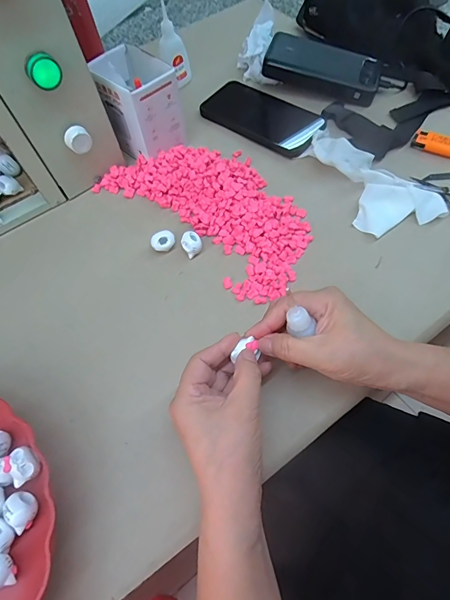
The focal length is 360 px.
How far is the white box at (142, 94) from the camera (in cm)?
43.8
